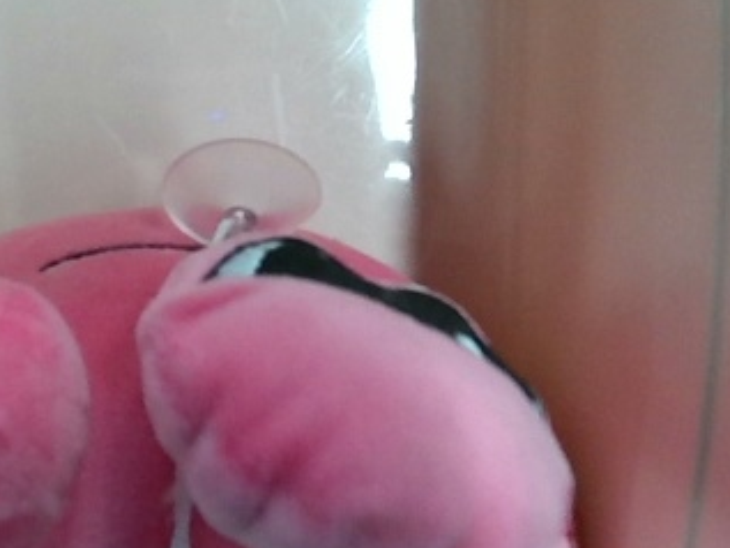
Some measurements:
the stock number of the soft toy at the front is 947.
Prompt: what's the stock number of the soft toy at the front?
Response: its stock number is 947.

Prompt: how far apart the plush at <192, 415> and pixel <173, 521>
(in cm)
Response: 2.3

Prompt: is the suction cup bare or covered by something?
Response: mostly bare

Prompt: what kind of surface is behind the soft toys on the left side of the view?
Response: a pale, shiny, scratched surface

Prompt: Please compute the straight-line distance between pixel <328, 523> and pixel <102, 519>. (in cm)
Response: 3.8

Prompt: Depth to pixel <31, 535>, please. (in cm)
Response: 11.1

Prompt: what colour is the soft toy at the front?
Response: the soft toy at the front is pink.

